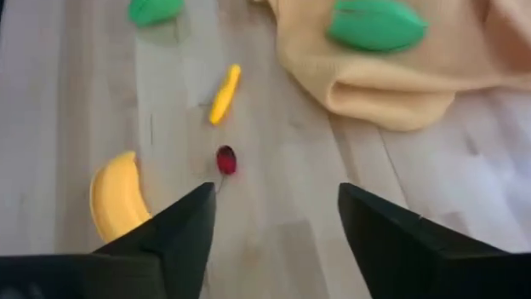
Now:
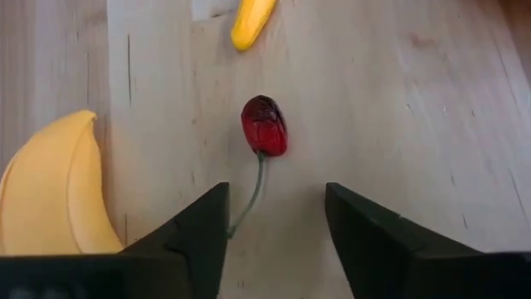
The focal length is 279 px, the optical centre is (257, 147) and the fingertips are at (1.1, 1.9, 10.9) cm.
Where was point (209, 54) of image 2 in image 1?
[197, 126]
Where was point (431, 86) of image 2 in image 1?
[301, 144]
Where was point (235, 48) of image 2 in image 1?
[211, 124]
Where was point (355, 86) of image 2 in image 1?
[268, 143]
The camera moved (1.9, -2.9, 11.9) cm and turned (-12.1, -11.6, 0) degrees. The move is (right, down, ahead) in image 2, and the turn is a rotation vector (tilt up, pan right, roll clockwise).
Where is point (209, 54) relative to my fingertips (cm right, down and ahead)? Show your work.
Same point in image 1: (197, 126)
Lens distortion: small
Corrected for the turn = (197, 126) rotated by (12.1, 11.6, 0) degrees = (253, 66)
Parallax in x = 253 - 209 = 44 px
Pixels from centre = 253 - 257 = -4 px
Depth = (focal length * move right - pixels from centre * move ahead) / parallax = (279 * 1.9 - (-4) * 11.9) / 44 = (530.1 - (-47.6)) / 44 = 577.7 / 44 = 13.1 cm
Right of the camera = (x - centre x) * depth / focal length = (209 - 257) * 13.1 / 279 = -2.3 cm
Down from the camera = (y - centre y) * depth / focal length = (54 - 147) * 13.1 / 279 = -4.4 cm
From the fingertips = (right, down, depth) - fingertips = (-2.3, -4.4, 13.1) - (1.1, 1.9, 10.9) = (-3.4, -6.3, 2.2) cm
If I closed now, would that point be between the fingertips? no
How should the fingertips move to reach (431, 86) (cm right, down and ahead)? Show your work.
Same point in image 1: (301, 144)
Lens distortion: small
Corrected for the turn = (301, 144) rotated by (12.1, 11.6, 0) degrees = (364, 82)
Parallax in x = 364 - 431 = -67 px
Pixels from centre = 364 - 257 = 107 px
Depth = (focal length * move right - pixels from centre * move ahead) / parallax = (279 * 1.9 - 107 * 11.9) / (-67) = (530.1 - 1273.3) / (-67) = -743.2 / (-67) = 11.1 cm
Right of the camera = (x - centre x) * depth / focal length = (431 - 257) * 11.1 / 279 = 6.9 cm
Down from the camera = (y - centre y) * depth / focal length = (86 - 147) * 11.1 / 279 = -2.4 cm
From the fingertips = (right, down, depth) - fingertips = (6.9, -2.4, 11.1) - (1.1, 1.9, 10.9) = (5.8, -4.3, 0.2) cm
If I closed now, would that point be between the fingertips? no
